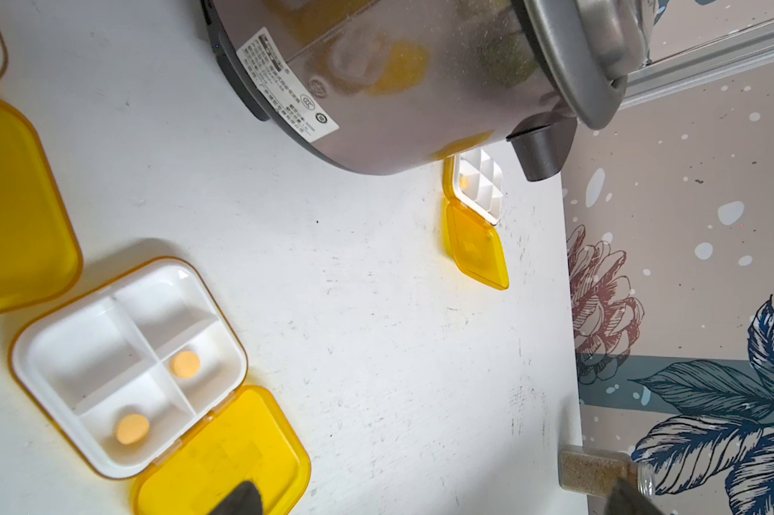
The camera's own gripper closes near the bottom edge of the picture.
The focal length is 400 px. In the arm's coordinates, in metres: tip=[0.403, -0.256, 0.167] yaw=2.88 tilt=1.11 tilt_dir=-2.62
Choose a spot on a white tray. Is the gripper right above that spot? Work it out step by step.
White tray: pixel (90, 357)
Spot straight below the gripper: (174, 438)
Error right in the image: about -0.030 m
Error up in the image: about 0.032 m
Image right, in the arm's axes = (cos(yaw), sin(yaw)) = (cos(2.88), sin(2.88)) = (-0.966, 0.259)
Image up, in the arm's axes = (-sin(yaw), cos(yaw)) = (-0.259, -0.966)
Move = error right * image right + error up * image up = -0.030 * (-0.966, 0.259) + 0.032 * (-0.259, -0.966) = (0.021, -0.039) m
Target = tip + move = (0.403, -0.256) + (0.021, -0.039) = (0.424, -0.295) m
Length of the move = sqrt(0.021^2 + (-0.039)^2) = 0.044 m
Lined up (within 0.02 m)? 0.044 >= 0.02, so no
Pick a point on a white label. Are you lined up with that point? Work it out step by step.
White label: pixel (278, 83)
Spot straight below the gripper: (174, 438)
Error right in the image: about 0.007 m
Error up in the image: about 0.150 m
Image right, in the arm's axes = (cos(yaw), sin(yaw)) = (cos(2.88), sin(2.88)) = (-0.966, 0.259)
Image up, in the arm's axes = (-sin(yaw), cos(yaw)) = (-0.259, -0.966)
Move = error right * image right + error up * image up = 0.007 * (-0.966, 0.259) + 0.150 * (-0.259, -0.966) = (-0.046, -0.143) m
Target = tip + move = (0.403, -0.256) + (-0.046, -0.143) = (0.357, -0.399) m
Length of the move = sqrt((-0.046)^2 + (-0.143)^2) = 0.150 m
Lined up (within 0.02 m)? 0.150 >= 0.02, so no
